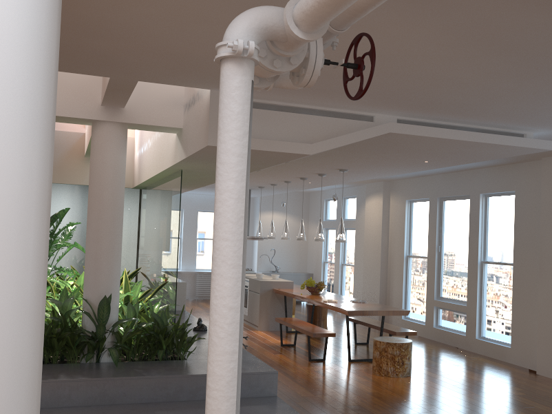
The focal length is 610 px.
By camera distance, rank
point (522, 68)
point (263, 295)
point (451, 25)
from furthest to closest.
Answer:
point (263, 295) > point (522, 68) > point (451, 25)

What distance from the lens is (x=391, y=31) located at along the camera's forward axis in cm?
331

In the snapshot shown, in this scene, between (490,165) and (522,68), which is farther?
(490,165)

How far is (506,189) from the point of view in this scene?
8.47m

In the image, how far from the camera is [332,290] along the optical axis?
13828 mm

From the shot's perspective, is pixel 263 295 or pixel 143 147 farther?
pixel 263 295

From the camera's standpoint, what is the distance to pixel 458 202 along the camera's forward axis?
9619mm

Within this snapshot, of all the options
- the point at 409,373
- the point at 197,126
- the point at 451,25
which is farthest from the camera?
the point at 409,373

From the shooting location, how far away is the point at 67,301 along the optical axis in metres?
5.61

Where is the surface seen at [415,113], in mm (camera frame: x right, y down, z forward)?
(1224, -821, 5363)

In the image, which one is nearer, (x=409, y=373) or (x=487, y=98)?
(x=487, y=98)

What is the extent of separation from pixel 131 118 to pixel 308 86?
12.1 ft

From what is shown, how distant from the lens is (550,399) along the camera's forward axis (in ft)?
20.7

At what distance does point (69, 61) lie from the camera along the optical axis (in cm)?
418

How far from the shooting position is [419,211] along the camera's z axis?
1071cm

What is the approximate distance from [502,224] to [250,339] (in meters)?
4.08

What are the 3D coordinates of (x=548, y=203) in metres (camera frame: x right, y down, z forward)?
(3.38, -0.04, 7.54)

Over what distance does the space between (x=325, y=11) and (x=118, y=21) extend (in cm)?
196

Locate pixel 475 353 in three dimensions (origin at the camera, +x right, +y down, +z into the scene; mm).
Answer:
(2915, 2135, 8879)

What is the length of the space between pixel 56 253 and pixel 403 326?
5948 mm

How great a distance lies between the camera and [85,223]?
972 centimetres

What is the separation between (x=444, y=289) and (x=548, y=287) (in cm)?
245

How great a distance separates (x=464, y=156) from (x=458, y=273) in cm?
345
